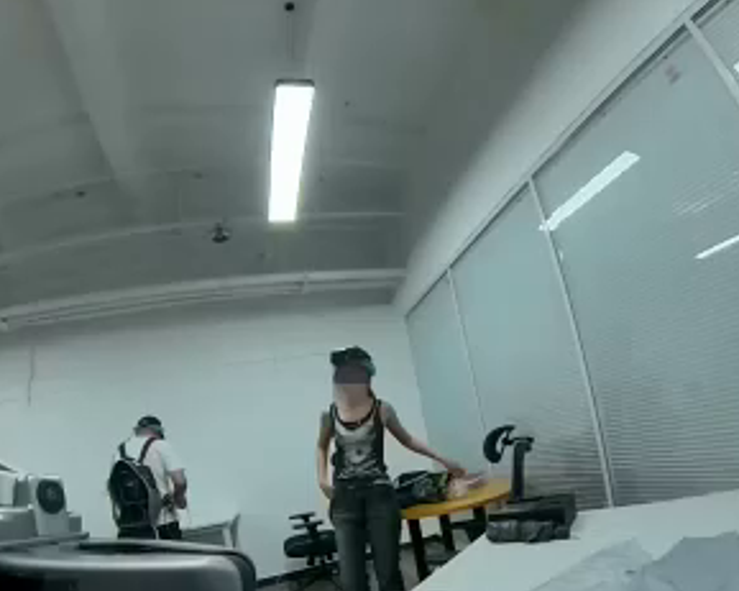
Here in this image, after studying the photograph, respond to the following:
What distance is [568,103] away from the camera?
67.73 inches

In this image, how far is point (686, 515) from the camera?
2.294 feet

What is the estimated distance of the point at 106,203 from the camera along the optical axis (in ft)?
10.822

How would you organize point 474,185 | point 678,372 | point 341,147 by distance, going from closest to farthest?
1. point 678,372
2. point 474,185
3. point 341,147

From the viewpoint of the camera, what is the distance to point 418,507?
179.4 centimetres

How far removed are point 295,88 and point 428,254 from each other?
1.717m

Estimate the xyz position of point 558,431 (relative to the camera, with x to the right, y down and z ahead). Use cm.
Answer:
(98.8, 68.1, 177.2)

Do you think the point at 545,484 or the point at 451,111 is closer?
the point at 545,484

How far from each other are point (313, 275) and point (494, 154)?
1823 mm

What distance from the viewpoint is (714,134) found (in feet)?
3.422

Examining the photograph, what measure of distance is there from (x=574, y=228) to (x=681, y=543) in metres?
1.484

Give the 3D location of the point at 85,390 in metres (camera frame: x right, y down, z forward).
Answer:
(-2.558, 0.704, 3.075)

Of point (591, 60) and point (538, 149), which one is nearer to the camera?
point (591, 60)

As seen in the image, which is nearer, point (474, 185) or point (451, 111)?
point (474, 185)

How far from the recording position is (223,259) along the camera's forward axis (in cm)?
369.5

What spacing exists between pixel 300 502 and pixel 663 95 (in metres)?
3.555

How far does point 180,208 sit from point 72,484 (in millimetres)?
2610

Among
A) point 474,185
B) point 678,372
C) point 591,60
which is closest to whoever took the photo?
point 678,372

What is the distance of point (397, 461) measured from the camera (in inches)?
127.68

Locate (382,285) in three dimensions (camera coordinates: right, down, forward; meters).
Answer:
(0.122, -0.103, 3.851)

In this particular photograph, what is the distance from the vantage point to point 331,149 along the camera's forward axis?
331.4 centimetres

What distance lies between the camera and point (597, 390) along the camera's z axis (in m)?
1.554

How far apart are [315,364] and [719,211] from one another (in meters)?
3.191
